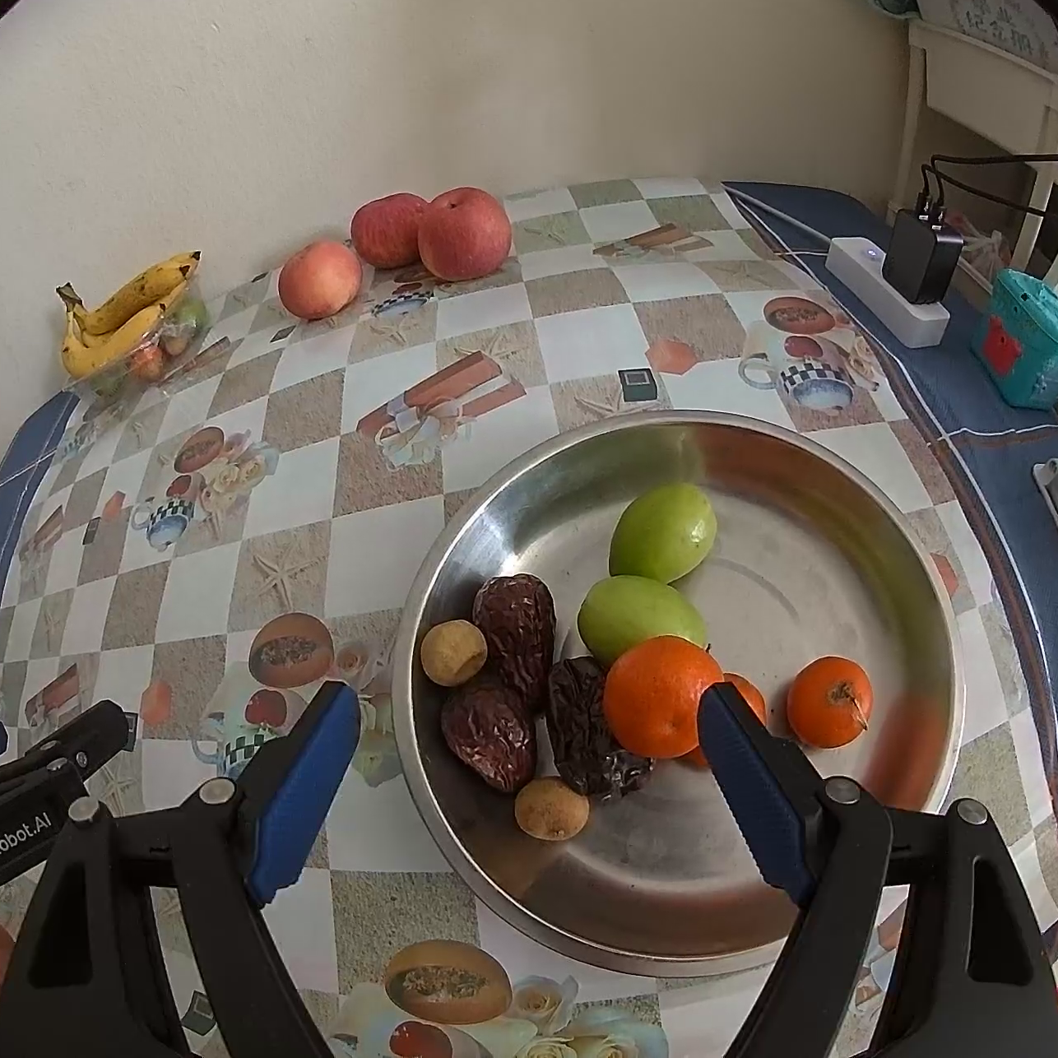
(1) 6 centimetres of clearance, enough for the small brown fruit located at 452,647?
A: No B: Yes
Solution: B
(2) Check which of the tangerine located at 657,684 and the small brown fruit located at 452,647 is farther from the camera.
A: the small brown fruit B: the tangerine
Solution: A
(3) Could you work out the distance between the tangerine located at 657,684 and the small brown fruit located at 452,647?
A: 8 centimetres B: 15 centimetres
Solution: A
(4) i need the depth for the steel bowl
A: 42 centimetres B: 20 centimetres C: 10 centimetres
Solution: B
